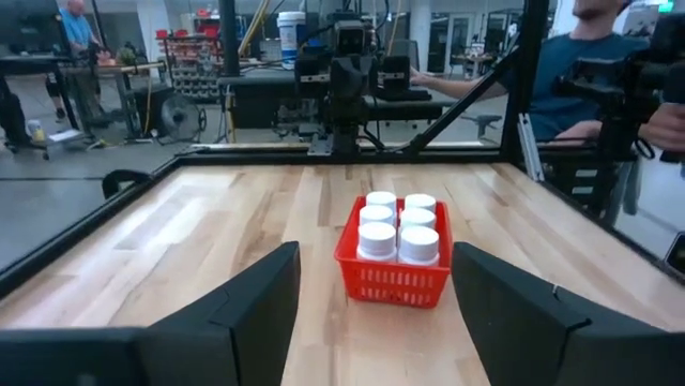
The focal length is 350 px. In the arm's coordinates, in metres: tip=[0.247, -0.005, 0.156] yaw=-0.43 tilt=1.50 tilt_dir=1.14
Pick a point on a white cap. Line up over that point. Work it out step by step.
White cap: pixel (420, 237)
Spot straight below the gripper: below the image
Offset right in the image ≈ 0.055 m
Offset up in the image ≈ 0.170 m
Image right, in the arm's axes = (cos(yaw), sin(yaw)) = (cos(-0.43), sin(-0.43)) = (0.909, -0.417)
Image up, in the arm's axes = (-sin(yaw), cos(yaw)) = (0.417, 0.909)
Move = offset right × image right + offset up × image up = 0.055 × (0.909, -0.417) + 0.170 × (0.417, 0.909) = (0.121, 0.132) m
Goal = tip + move = (0.247, -0.005) + (0.121, 0.132) = (0.368, 0.127) m
Length of the move = √(0.121² + 0.132²) = 0.179 m
Lined up already (within 0.02 m)? 0.179 ≥ 0.02, so no
